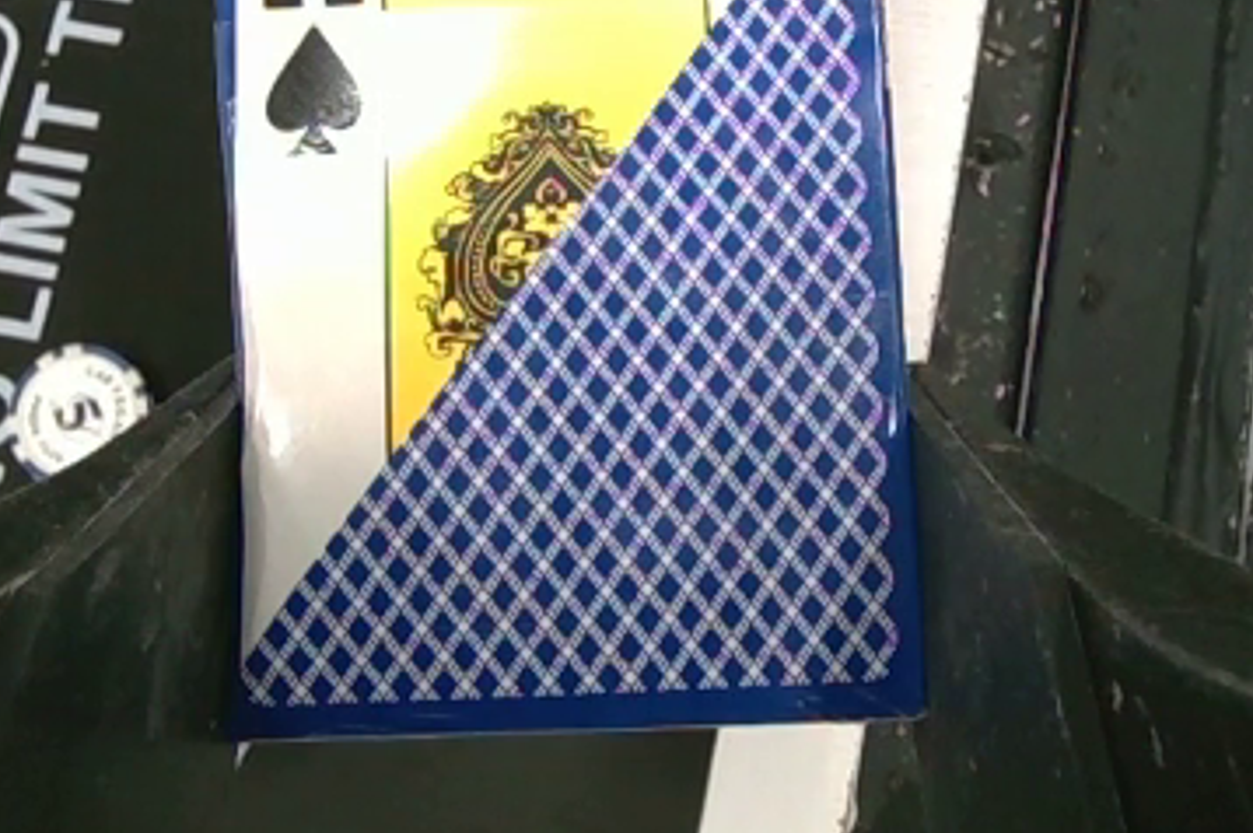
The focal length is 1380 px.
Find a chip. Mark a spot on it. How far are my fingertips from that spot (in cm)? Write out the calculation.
Where the fingertips would meet: pixel (587, 400), depth ≈ 14.9 cm
Chip: pixel (82, 393), depth ≈ 38.3 cm
Ahead = object depth − fingertip depth = 38.3 − 14.9 = 23.4 cm
Right of the fingertips ≈ -15.2 cm
Down from the fingertips ≈ 2.8 cm
Total distance = √(ahead² + right² + down²) = √(23.4² + (-15.2)² + 2.8²) = 28.0 cm
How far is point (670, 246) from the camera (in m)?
0.128
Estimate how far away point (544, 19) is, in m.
0.132
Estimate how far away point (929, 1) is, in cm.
41.6
